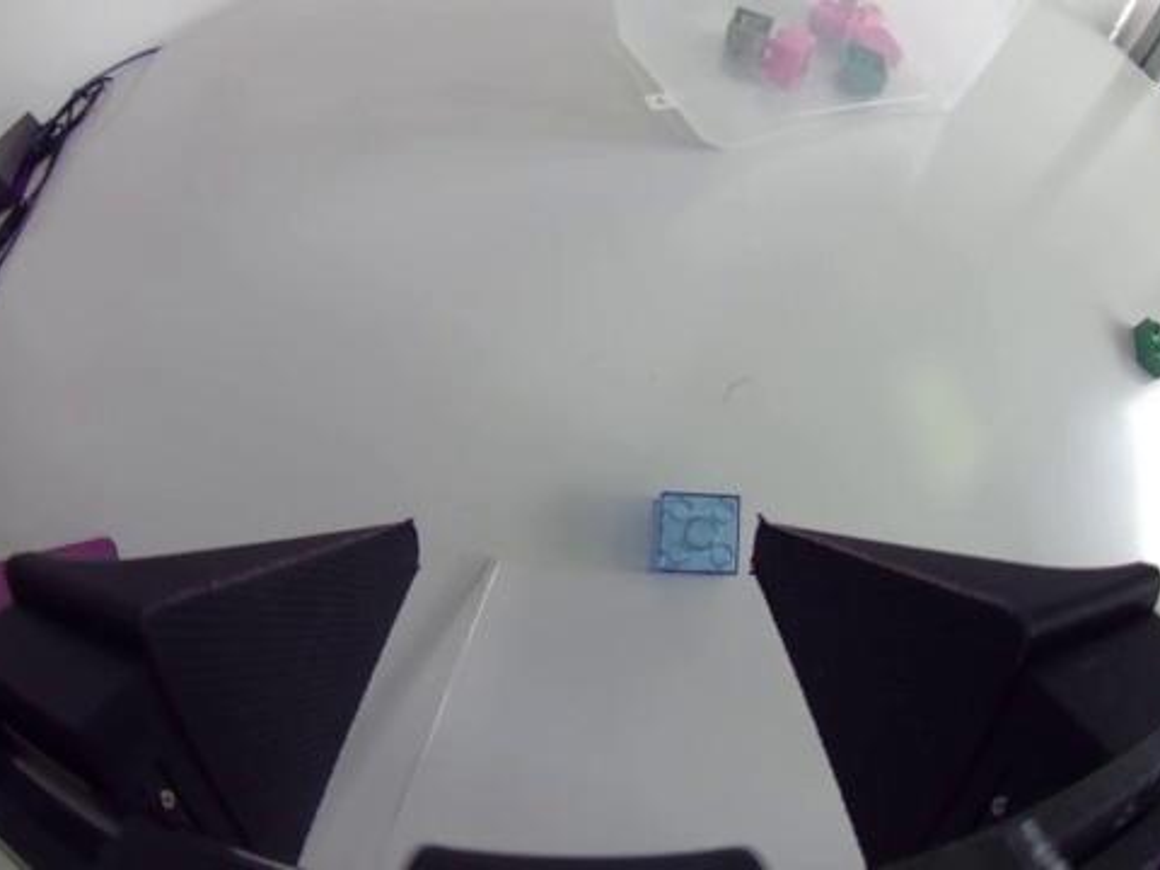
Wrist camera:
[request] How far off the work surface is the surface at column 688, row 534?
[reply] 2.1 cm
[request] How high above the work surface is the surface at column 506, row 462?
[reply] 0.0 cm
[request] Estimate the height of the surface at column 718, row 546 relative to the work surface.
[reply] 2.1 cm
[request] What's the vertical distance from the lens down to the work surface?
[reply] 22.5 cm
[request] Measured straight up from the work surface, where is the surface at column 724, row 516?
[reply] 2.2 cm
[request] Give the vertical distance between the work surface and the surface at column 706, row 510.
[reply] 2.1 cm
